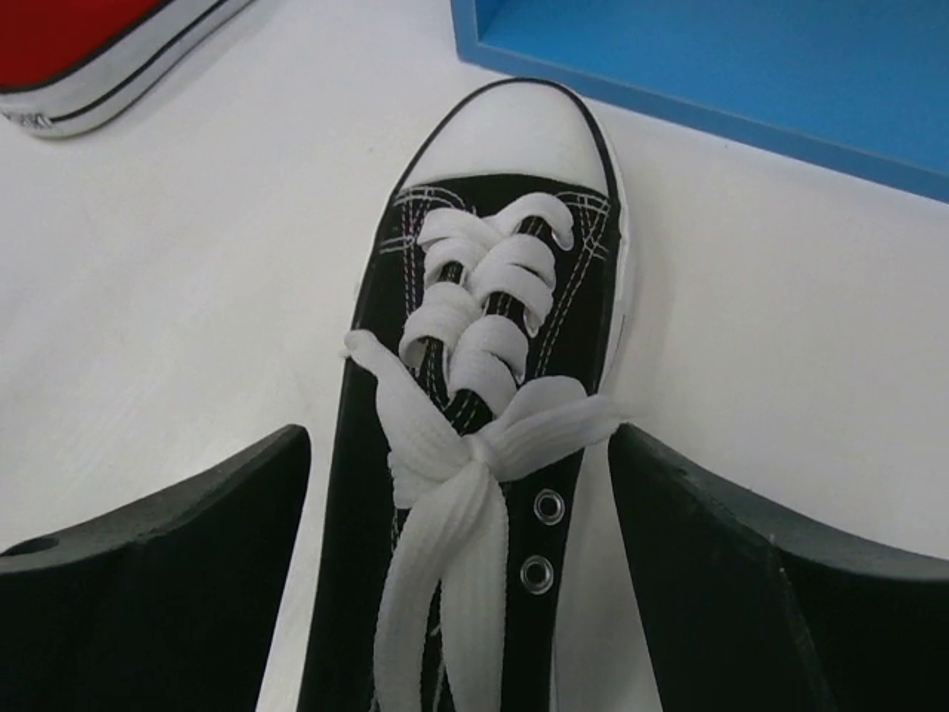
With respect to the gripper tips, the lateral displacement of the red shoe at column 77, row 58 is 0.168 m left.
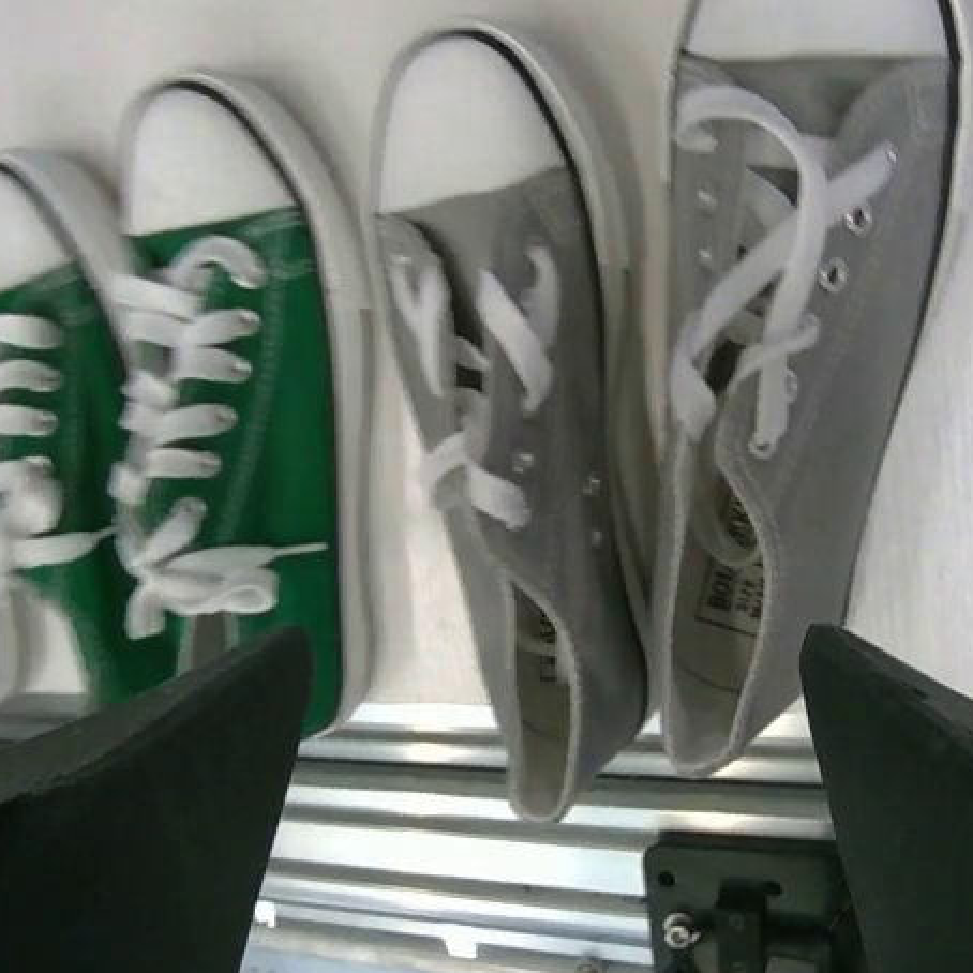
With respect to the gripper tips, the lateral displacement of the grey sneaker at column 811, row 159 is 0.062 m right.
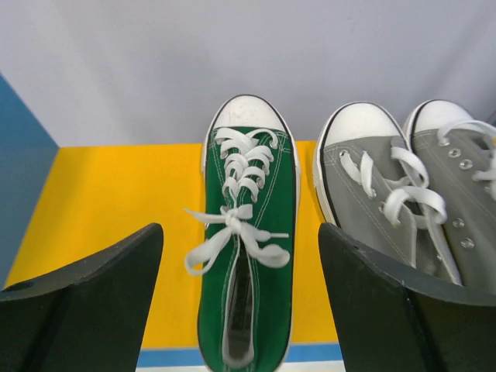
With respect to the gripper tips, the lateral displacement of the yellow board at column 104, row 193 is 0.137 m left.
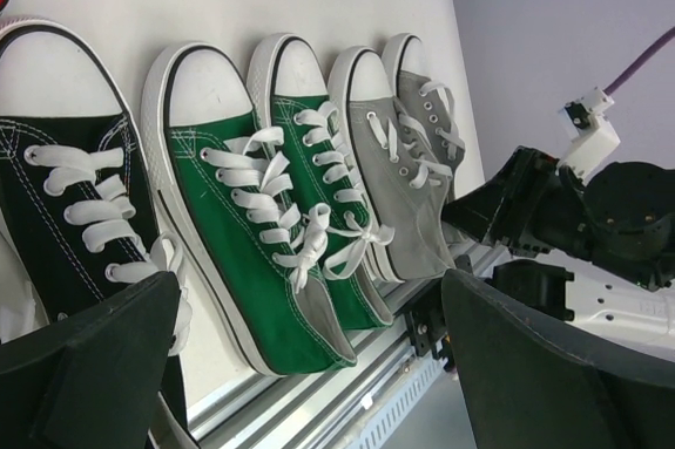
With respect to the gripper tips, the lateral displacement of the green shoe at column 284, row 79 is 0.020 m left.
